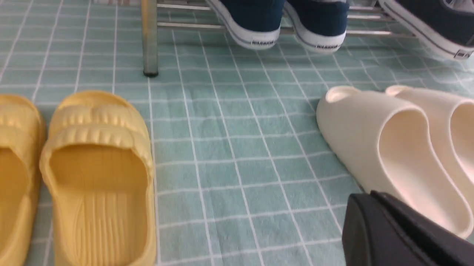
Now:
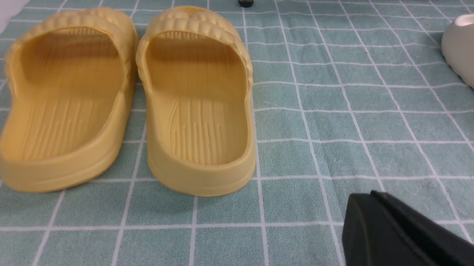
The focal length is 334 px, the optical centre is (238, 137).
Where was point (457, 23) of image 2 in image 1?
[326, 98]
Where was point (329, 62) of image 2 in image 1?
[225, 136]
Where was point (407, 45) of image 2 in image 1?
[290, 114]
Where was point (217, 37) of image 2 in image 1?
[117, 143]
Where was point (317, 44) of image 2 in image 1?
[216, 117]
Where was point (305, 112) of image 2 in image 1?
[203, 191]
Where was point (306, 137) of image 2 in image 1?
[202, 217]
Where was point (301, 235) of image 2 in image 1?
out of view
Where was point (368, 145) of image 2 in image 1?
[253, 218]
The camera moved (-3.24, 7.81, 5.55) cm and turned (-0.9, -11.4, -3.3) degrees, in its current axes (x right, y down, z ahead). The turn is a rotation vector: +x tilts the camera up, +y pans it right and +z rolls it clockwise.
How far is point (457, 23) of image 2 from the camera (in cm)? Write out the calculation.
Same point in image 1: (326, 98)
Lens distortion: small
Without the rotation = (326, 98) rotated by (0.9, 11.4, 3.3) degrees = (405, 97)
Parallax in y = 97 - 23 = 74 px
Pixels from centre = 97 - 137 = -40 px
Depth = (focal length * move down - pixels from centre * move ahead) / parallax = (334 * 7.81 - (-40) * 5.55) / 74 = (2608.54 - (-222)) / 74 = 2830.54 / 74 = 38.3 cm
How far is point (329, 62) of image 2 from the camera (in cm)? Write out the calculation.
Same point in image 1: (225, 136)
Lens distortion: small
Without the rotation = (225, 136) rotated by (0.9, 11.4, 3.3) degrees = (292, 132)
Parallax in y = 132 - 62 = 70 px
Pixels from centre = 132 - 137 = -5 px
Depth = (focal length * move down - pixels from centre * move ahead) / parallax = (334 * 7.81 - (-5) * 5.55) / 70 = (2608.54 - (-27.75)) / 70 = 2636.29 / 70 = 37.7 cm
